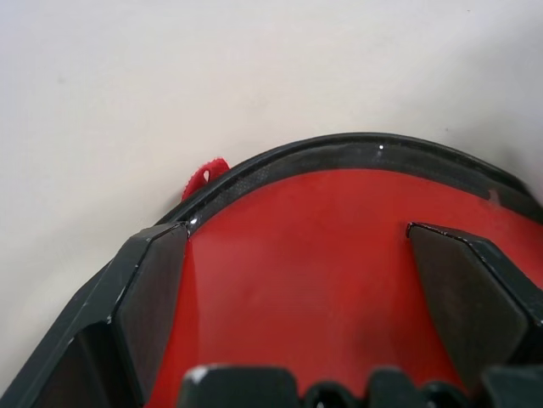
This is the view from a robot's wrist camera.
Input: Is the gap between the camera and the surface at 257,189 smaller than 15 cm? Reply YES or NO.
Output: YES
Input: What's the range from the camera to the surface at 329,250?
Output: 0.103 m
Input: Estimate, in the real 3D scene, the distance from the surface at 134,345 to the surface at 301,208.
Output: 0.065 m
